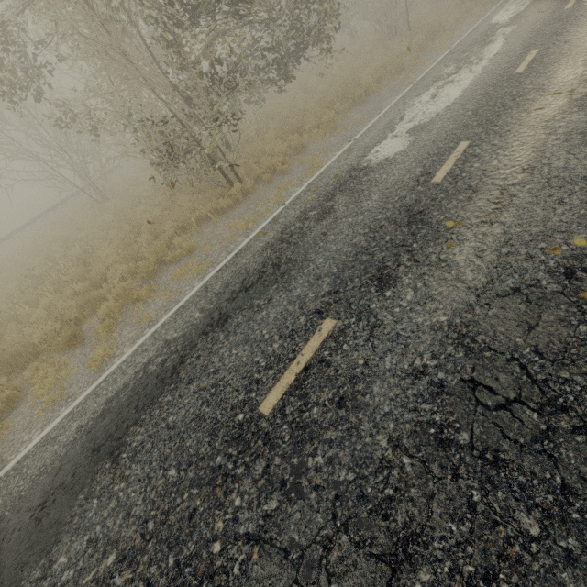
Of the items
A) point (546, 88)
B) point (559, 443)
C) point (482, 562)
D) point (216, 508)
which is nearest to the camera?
point (482, 562)

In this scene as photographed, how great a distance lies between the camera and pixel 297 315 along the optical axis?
14.5ft

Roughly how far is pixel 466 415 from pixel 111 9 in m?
11.5

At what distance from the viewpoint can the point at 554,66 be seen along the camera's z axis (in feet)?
22.3

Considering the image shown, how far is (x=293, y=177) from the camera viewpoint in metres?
9.32

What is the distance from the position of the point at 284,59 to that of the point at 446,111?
717 centimetres

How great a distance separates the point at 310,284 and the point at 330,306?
696 millimetres

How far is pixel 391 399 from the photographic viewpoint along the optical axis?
3.01m

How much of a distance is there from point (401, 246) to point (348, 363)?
2.16 meters

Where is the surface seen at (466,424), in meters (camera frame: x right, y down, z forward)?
(1.54, 1.17, 2.62)

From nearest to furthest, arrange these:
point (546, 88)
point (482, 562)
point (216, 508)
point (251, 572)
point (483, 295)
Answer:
point (482, 562), point (251, 572), point (216, 508), point (483, 295), point (546, 88)

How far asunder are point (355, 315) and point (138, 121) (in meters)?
8.07

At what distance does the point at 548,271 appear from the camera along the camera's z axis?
10.9ft

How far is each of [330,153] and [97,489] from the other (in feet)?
32.1

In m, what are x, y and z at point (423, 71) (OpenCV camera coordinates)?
(5.20, -8.91, 11.76)

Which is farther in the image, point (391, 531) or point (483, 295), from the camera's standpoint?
point (483, 295)

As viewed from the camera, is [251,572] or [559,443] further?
[251,572]

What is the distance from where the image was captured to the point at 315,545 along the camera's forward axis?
243 centimetres

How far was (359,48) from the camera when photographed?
21094 mm

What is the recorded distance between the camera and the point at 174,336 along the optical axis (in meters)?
5.44

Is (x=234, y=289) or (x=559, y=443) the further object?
(x=234, y=289)

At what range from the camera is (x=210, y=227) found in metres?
9.23

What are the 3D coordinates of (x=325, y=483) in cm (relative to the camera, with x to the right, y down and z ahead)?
(29, 176, 271)
